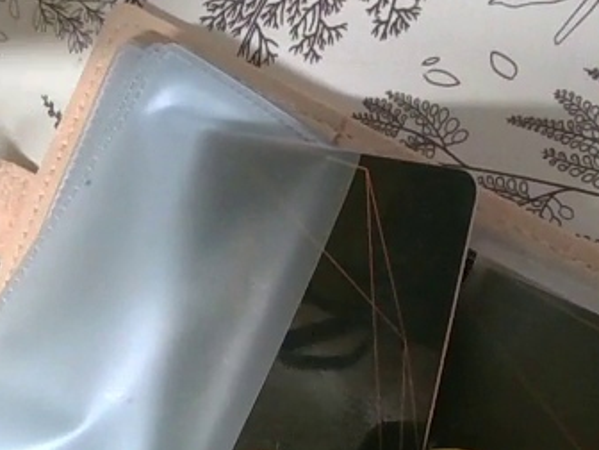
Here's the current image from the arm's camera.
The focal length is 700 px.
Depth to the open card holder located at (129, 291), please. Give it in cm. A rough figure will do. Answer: It's 14 cm away.
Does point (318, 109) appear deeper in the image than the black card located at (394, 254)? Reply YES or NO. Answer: YES
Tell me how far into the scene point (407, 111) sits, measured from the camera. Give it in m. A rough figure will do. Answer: 0.12 m from the camera.
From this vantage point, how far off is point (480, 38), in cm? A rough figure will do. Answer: I'd estimate 11 cm.
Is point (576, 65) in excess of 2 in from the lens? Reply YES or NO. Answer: YES
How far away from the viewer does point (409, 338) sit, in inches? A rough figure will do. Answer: About 4 in from the camera.
